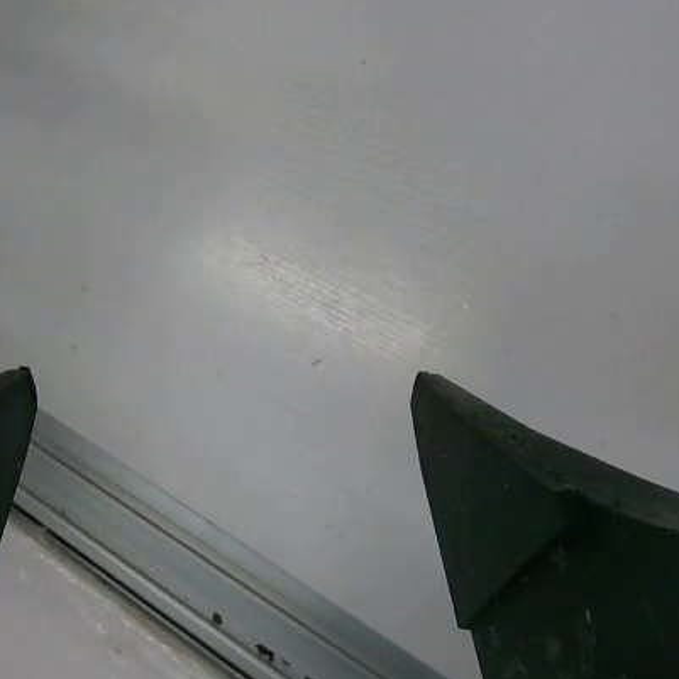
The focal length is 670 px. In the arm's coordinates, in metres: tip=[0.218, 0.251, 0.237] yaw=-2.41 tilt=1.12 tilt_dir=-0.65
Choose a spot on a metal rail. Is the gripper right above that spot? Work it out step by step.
Metal rail: pixel (307, 654)
Spot straight below the gripper: (391, 423)
Error right in the picture: about -0.051 m
Error up in the picture: about -0.121 m
Picture right, in the arm's axes = (cos(yaw), sin(yaw)) = (cos(-2.41), sin(-2.41)) = (-0.744, -0.668)
Picture up, in the arm's axes = (-sin(yaw), cos(yaw)) = (0.668, -0.744)
Move = error right * picture right + error up * picture up = -0.051 * (-0.744, -0.668) + (-0.121) * (0.668, -0.744) = (-0.043, 0.124) m
Goal = tip + move = (0.218, 0.251) + (-0.043, 0.124) = (0.175, 0.375) m
Length of the move = sqrt((-0.043)^2 + 0.124^2) = 0.131 m
Lined up (within 0.02 m)? 0.131 >= 0.02, so no
